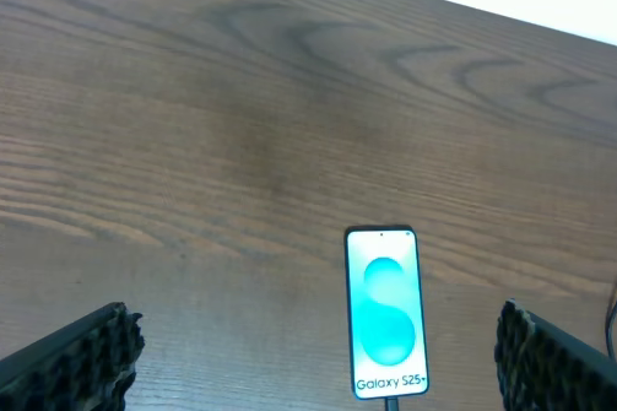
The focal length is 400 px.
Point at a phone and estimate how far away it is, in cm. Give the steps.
Location: (388, 353)
Endpoints: (349, 313), (422, 308)
Size in pixels = √((422 - 349)² + (313 - 308)²) = 73 px
Physical size ≈ 7.4 cm
Distance = focal length × physical size / size in pixels = 400 × 7.4 / 73 = 40.5 cm
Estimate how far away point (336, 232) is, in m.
0.404
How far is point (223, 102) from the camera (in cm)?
41.1
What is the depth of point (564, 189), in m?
0.475
